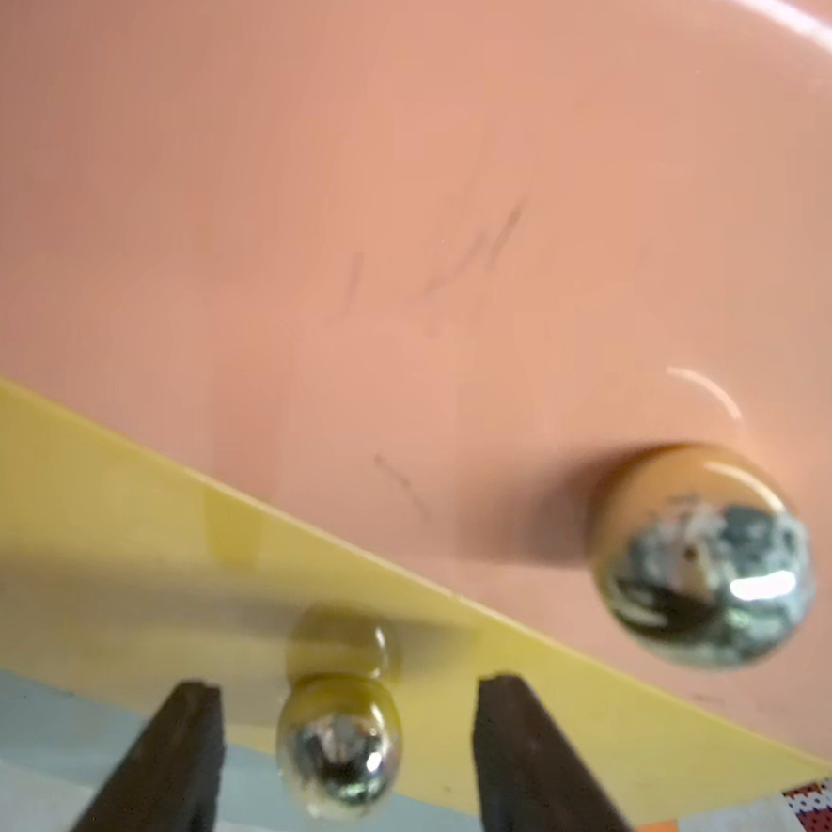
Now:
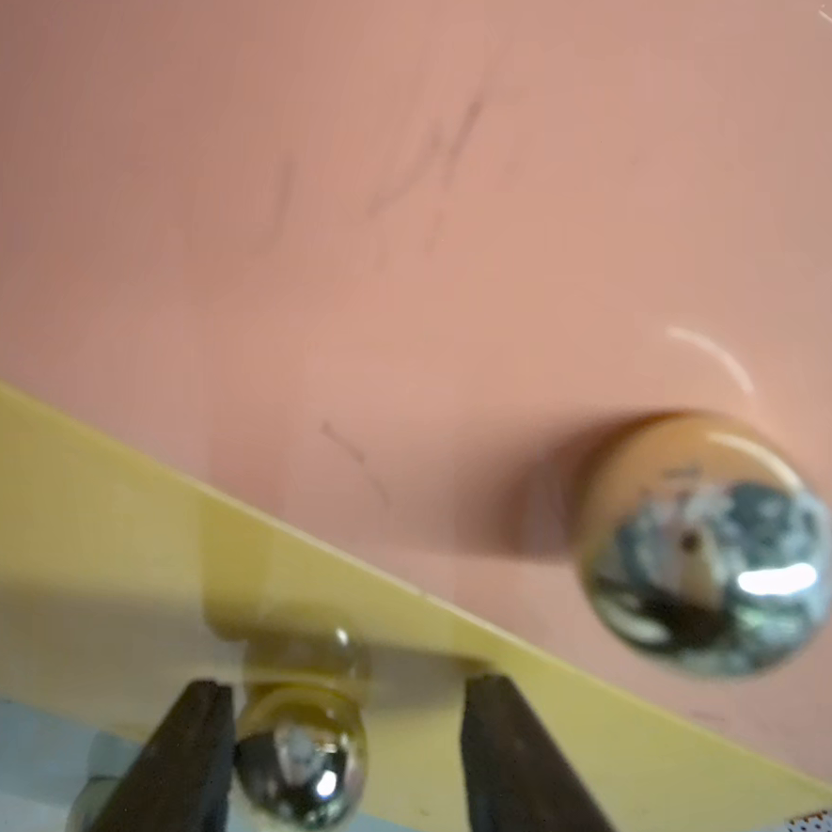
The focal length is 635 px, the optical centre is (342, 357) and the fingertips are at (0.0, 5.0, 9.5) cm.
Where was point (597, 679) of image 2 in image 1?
[609, 667]
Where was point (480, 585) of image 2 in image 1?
[506, 587]
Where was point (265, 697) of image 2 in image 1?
[308, 687]
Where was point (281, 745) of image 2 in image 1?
[326, 729]
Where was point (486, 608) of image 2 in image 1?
[510, 607]
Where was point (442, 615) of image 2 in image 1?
[469, 613]
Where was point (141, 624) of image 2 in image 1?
[195, 623]
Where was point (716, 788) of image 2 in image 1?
[714, 764]
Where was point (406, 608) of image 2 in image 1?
[437, 607]
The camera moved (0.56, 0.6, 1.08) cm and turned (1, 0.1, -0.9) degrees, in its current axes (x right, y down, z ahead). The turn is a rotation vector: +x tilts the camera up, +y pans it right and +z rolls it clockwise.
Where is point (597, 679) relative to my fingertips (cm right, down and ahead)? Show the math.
Match in image 1: (609, 667)
Lens distortion: small
Without the rotation = (609, 667) rotated by (-1, -0.1, 0.9) degrees = (605, 685)
Disparity in x = 605 - 597 = 8 px, too small to triangulate
Estimated depth ~ 9.4 cm
Right of the camera ~ 3.8 cm
Down from the camera ~ 4.5 cm
Offset = (right, down, depth) - fingertips = (3.8, 4.5, 9.4) - (0.0, 5.0, 9.5) = (3.8, -0.5, -0.1) cm
Between the fingers? maybe
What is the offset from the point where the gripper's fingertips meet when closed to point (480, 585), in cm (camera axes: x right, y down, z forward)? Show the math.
Match in image 1: (506, 587)
Lens distortion: small
Without the rotation = (506, 587) rotated by (-1, -0.1, 0.9) degrees = (502, 602)
Disparity in x = 502 - 480 = 22 px
Pixels from centre = 502 - 342 = 160 px
Depth = (focal length * move right - pixels from centre * move ahead) / disparity = (635 * 0.56 - 160 * 1.08) / 22 = (355.6 - 172.8) / 22 = 182.8 / 22 = 8.3 cm
Right of the camera ~ 1.8 cm
Down from the camera ~ 2.8 cm
Offset = (right, down, depth) - fingertips = (1.8, 2.8, 8.3) - (0.0, 5.0, 9.5) = (1.8, -2.2, -1.2) cm
Between the fingers? no
